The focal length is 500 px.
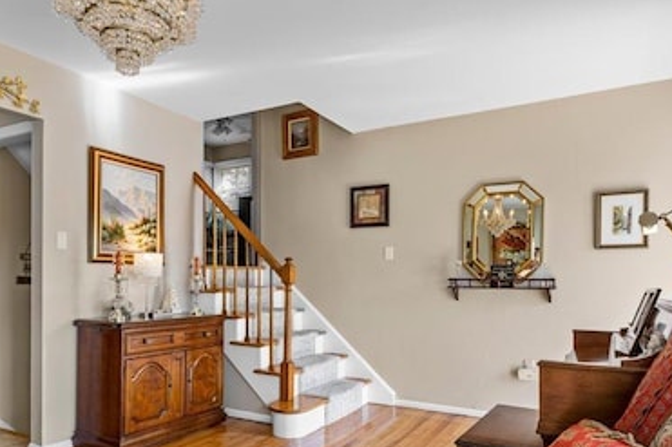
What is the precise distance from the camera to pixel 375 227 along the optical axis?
15.4ft

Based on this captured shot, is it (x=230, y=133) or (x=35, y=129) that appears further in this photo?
(x=230, y=133)

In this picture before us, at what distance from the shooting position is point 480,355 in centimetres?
417

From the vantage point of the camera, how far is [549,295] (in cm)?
402

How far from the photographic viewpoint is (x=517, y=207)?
165 inches

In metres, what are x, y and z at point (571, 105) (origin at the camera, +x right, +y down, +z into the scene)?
(1.74, -0.85, 4.12)

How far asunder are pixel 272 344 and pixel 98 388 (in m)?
1.34

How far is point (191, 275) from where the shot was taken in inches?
164

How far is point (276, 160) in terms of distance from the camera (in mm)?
5242

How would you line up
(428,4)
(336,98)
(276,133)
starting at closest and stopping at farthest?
(428,4) < (336,98) < (276,133)

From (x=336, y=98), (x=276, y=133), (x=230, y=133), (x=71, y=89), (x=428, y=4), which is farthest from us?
(x=230, y=133)

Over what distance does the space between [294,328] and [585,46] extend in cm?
309

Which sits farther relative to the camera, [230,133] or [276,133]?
[230,133]

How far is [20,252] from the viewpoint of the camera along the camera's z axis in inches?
142

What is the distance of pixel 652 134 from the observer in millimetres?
3869

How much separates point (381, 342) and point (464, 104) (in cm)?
213

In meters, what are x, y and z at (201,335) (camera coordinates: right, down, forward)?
(-1.03, 0.87, 3.69)

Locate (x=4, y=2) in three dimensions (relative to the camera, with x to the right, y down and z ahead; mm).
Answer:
(-1673, -1099, 2518)

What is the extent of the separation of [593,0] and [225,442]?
330 cm

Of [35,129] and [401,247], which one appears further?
[401,247]

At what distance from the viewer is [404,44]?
3111 millimetres

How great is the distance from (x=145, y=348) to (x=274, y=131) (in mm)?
2816

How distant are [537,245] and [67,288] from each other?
3473mm
